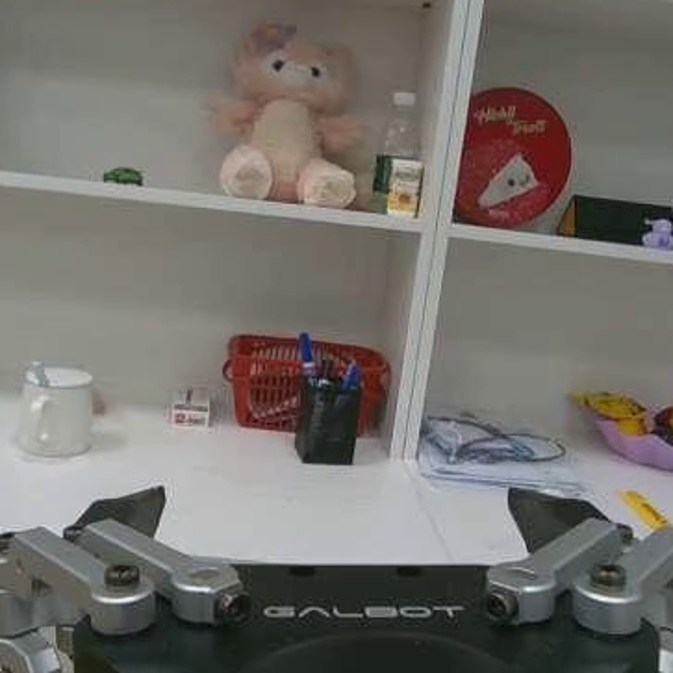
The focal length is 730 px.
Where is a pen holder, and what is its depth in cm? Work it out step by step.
Position in the image: (330, 408)
Edge pixels: (299, 419), (356, 425)
Size in the image = √((356 − 299)² + (425 − 419)²) = 57 px
Real size ≈ 8.0 cm
Distance from the camera = focal length × real size ÷ size in the image = 730 × 8.0 ÷ 57 = 102.5 cm
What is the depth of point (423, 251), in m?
1.013
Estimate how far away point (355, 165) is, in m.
1.198
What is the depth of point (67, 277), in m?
1.240
